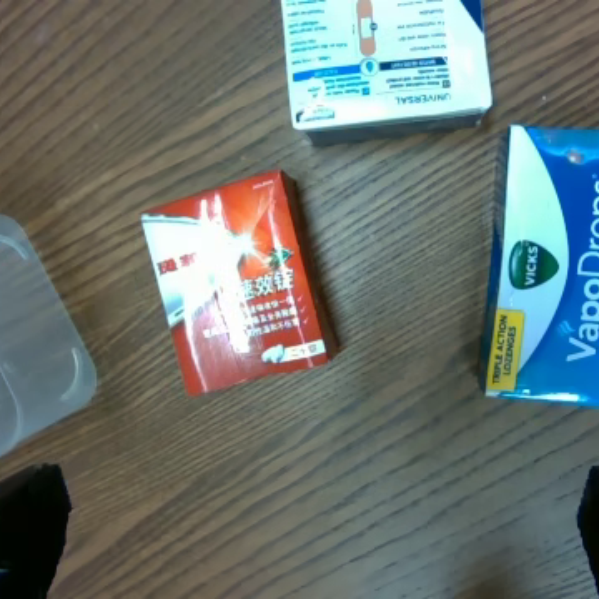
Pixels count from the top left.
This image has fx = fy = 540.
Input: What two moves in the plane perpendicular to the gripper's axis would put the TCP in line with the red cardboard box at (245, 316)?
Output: Go 32 mm to the left and 36 mm down.
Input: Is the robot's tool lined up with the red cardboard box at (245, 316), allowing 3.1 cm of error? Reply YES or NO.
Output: NO
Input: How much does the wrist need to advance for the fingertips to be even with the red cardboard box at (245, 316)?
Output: 141 mm more.
